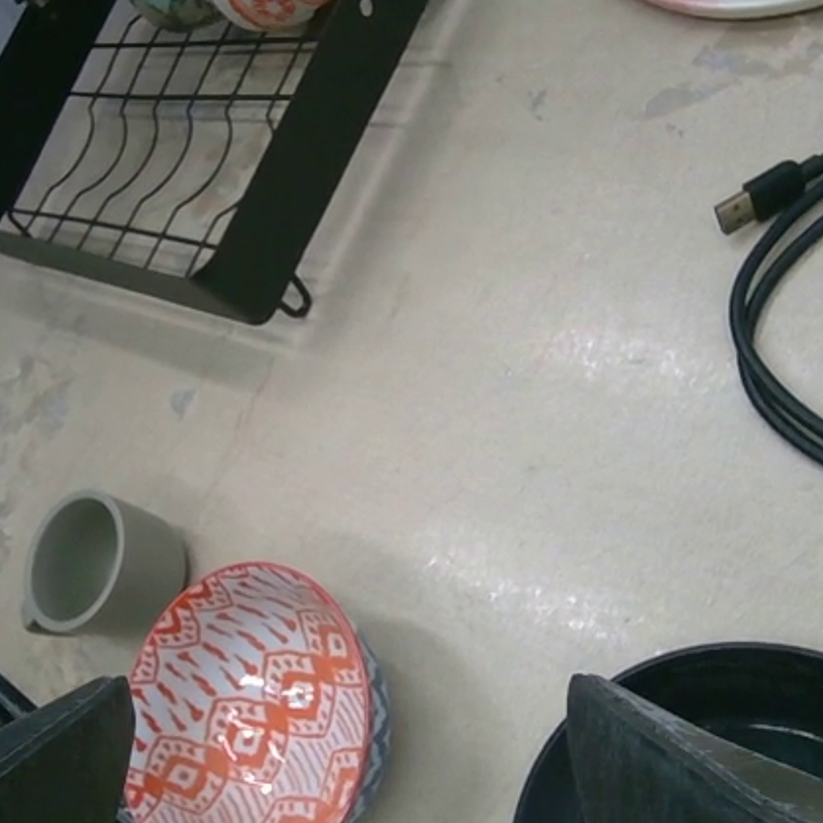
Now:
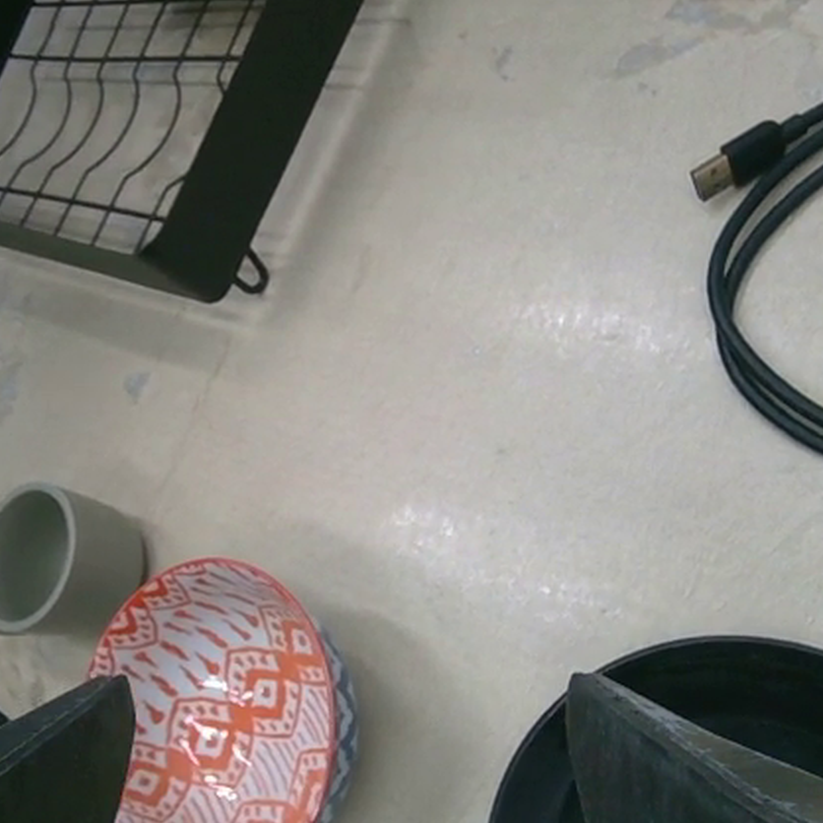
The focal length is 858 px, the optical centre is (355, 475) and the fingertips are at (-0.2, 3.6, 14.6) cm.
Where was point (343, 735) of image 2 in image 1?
[376, 732]
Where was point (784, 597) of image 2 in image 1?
[801, 608]
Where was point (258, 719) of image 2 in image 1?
[293, 719]
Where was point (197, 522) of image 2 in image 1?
[238, 533]
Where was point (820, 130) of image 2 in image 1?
out of view
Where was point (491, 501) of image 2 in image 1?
[521, 515]
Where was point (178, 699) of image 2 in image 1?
[217, 699]
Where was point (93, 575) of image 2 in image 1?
[137, 581]
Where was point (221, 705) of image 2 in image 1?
[258, 705]
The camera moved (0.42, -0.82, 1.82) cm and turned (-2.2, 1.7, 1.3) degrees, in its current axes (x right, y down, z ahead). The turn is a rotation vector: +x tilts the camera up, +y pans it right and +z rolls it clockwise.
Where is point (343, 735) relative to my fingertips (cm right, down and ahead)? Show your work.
Same point in image 1: (376, 732)
Lens distortion: small
With the camera's turn undone = (376, 732) rotated by (2.2, -1.7, -1.3) degrees = (356, 696)
Parallax in y = 696 − 735 = -39 px
Pixels from centre = 696 − 475 = 221 px
Depth = (focal length × move down − pixels from centre × move ahead) / parallax = (858 × (-0.82) − 221 × 1.82) / (-39) = (-703.56 − 402.22) / (-39) = -1105.78 / (-39) = 28.4 cm
Right of the camera = (x − centre x) × depth / focal length = (343 − 355) × 28.4 / 858 = -0.4 cm
Down from the camera = (y − centre y) × depth / focal length = (735 − 475) × 28.4 / 858 = 8.6 cm
From the fingertips = (right, down, depth) − fingertips = (-0.4, 8.6, 28.4) − (-0.2, 3.6, 14.6) = (-0.2, 5.0, 13.8) cm
Between the fingers? no
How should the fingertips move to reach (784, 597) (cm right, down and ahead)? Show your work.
Same point in image 1: (801, 608)
Lens distortion: small
With the camera's turn undone = (801, 608) rotated by (2.2, -1.7, -1.3) degrees = (770, 563)
Parallax in y = 563 − 597 = -34 px
Pixels from centre = 563 − 475 = 88 px
Depth = (focal length × move down − pixels from centre × move ahead) / parallax = (858 × (-0.82) − 88 × 1.82) / (-34) = (-703.56 − 160.16) / (-34) = -863.72 / (-34) = 25.4 cm
Right of the camera = (x − centre x) × depth / focal length = (784 − 355) × 25.4 / 858 = 12.7 cm
Down from the camera = (y − centre y) × depth / focal length = (597 − 475) × 25.4 / 858 = 3.6 cm
From the fingertips = (right, down, depth) − fingertips = (12.7, 3.6, 25.4) − (-0.2, 3.6, 14.6) = (12.9, 0.0, 10.8) cm
Between the fingers? no
